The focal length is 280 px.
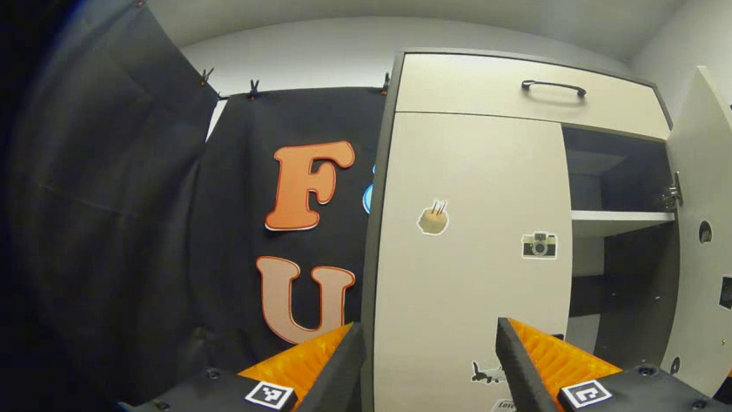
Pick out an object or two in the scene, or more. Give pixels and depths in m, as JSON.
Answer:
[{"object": "tall shoe cabinet", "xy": [480, 90], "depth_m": 0.376}]

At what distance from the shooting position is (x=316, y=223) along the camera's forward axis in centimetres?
86.2

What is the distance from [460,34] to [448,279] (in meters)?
2.095

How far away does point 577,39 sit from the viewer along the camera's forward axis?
4.585 ft

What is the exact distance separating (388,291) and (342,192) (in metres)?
0.570

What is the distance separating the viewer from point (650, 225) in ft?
1.025

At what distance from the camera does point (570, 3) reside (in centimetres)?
107.9

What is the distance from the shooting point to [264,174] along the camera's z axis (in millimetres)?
930

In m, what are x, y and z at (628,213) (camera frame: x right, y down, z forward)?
(0.403, 0.020, 0.290)

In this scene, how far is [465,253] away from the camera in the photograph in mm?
324

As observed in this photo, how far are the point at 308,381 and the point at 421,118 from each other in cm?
38.8

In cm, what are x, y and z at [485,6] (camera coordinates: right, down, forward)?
(79.3, -174.5, 145.9)

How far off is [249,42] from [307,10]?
0.597m

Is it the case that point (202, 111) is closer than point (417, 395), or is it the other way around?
point (417, 395)

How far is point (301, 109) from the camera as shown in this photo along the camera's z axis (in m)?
0.987

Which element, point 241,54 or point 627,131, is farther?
point 241,54

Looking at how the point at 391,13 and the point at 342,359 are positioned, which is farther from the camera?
the point at 391,13

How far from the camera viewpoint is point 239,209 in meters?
0.909
